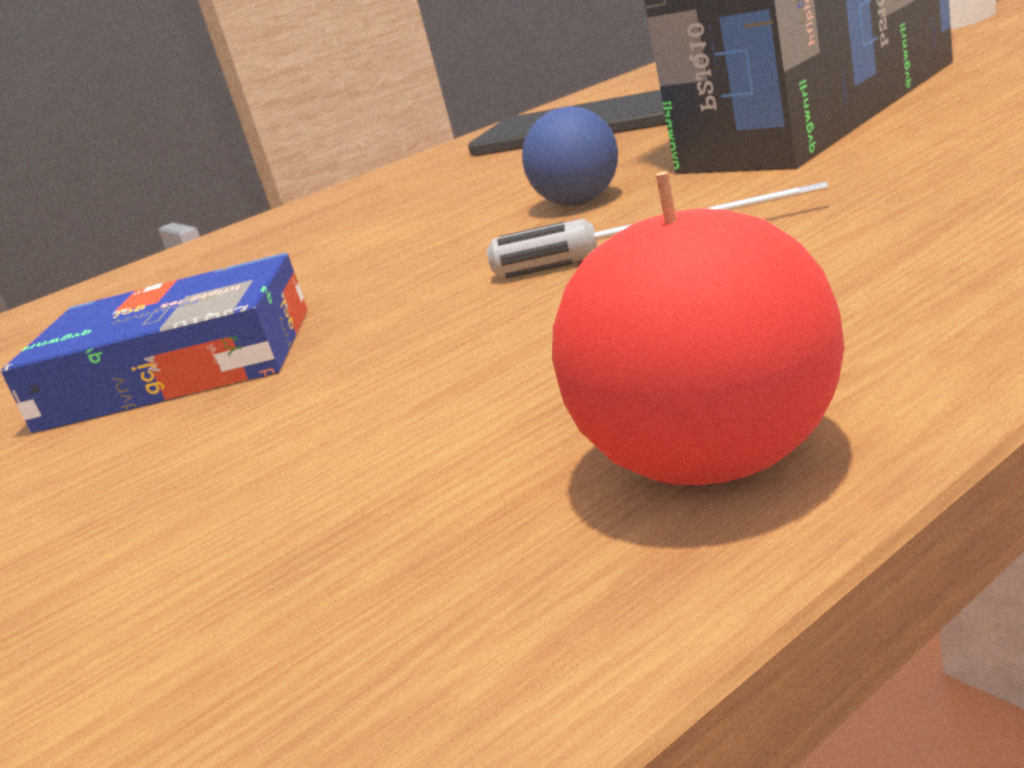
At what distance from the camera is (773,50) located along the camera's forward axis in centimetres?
40.1

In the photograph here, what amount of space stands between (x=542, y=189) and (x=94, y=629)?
0.912ft

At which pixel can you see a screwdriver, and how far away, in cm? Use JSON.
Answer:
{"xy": [582, 239], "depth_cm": 36.8}

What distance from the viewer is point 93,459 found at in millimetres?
318

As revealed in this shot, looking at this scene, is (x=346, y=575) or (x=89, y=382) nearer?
(x=346, y=575)

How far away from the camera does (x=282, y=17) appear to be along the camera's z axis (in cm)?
250.3

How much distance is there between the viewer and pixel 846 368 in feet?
0.82

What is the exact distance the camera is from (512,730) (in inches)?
6.48

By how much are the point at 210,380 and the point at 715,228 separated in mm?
210

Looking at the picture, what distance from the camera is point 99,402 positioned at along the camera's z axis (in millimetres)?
349

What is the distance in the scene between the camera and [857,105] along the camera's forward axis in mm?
452

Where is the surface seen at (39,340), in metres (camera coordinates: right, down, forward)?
(-0.172, -0.016, 0.365)

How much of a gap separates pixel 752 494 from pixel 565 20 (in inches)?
194.69

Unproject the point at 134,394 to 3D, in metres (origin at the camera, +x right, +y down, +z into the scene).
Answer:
(-0.131, 0.004, 0.348)

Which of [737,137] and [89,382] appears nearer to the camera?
[89,382]

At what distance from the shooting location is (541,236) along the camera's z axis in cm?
37.1

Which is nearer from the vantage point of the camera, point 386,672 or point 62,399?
point 386,672

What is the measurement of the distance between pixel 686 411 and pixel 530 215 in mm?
281
